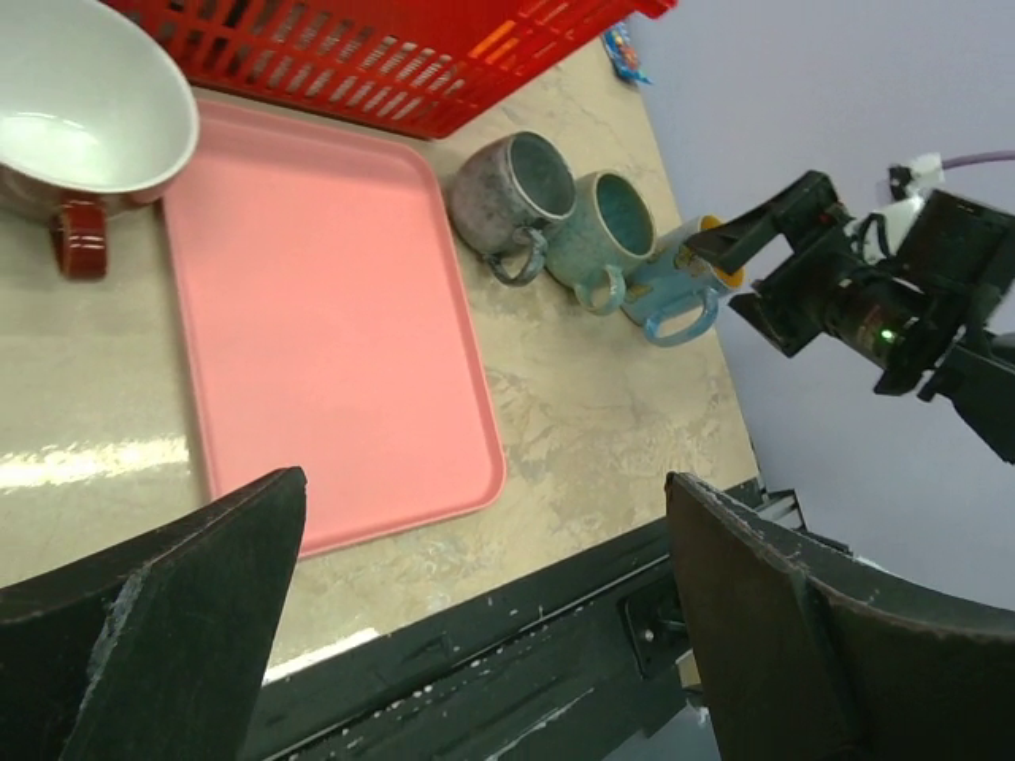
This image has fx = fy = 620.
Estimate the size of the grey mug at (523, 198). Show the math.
Actual size ≈ 11.1 cm
Edges: (470, 245), (565, 162)
Size in pixels = √((565 − 470)² + (245 − 162)²) = 126 px
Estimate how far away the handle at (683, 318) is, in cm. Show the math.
Actual size ≈ 4.1 cm
Edges: (675, 303), (693, 338)
Size in pixels = √((693 − 675)² + (338 − 303)²) = 39 px
Distance from the camera = focal length × actual size / size in pixels = 620 × 4.1 / 39 = 65.2 cm
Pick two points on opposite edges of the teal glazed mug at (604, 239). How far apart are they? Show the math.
Actual size ≈ 12.9 cm
Edges: (579, 299), (629, 181)
Size in pixels = √((629 − 579)² + (299 − 181)²) = 128 px
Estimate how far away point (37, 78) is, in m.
0.32
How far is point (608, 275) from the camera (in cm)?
56.4
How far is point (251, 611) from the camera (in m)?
0.12
